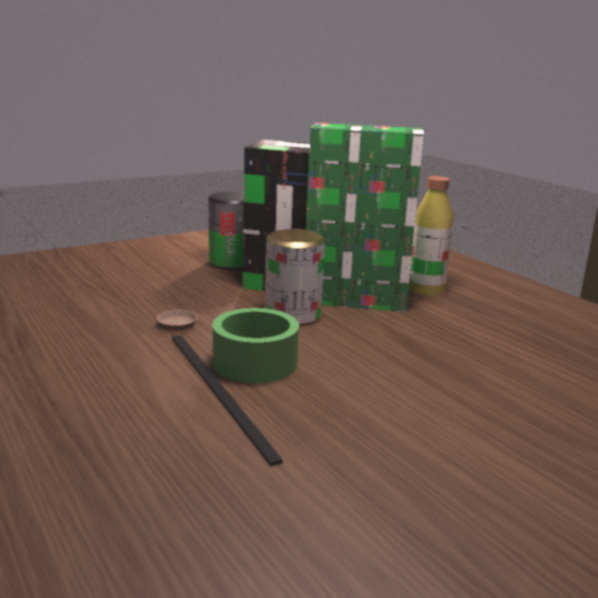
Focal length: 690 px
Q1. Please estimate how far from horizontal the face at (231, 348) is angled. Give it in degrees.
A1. 90

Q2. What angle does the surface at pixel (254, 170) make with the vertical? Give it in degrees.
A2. 0

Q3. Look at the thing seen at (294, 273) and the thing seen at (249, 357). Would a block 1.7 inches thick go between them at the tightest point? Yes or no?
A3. yes

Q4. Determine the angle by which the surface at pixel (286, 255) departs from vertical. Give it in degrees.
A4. 0

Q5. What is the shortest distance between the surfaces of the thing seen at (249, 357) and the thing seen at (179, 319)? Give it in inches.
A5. 3.0

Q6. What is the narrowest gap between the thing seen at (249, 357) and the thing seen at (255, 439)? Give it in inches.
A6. 0.3

